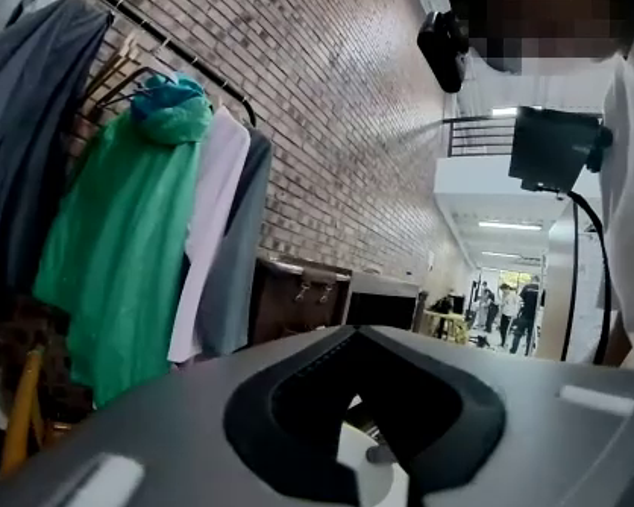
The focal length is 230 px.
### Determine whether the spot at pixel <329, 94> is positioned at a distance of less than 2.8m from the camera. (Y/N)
Y

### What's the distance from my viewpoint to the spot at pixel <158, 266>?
0.40m

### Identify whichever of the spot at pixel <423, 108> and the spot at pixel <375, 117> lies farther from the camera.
The spot at pixel <423, 108>

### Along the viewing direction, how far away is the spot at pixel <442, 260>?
4.02m

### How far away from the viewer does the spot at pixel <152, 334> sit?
0.40m

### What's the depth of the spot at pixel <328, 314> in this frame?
0.81m

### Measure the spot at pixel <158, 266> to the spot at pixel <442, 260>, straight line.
4.50m

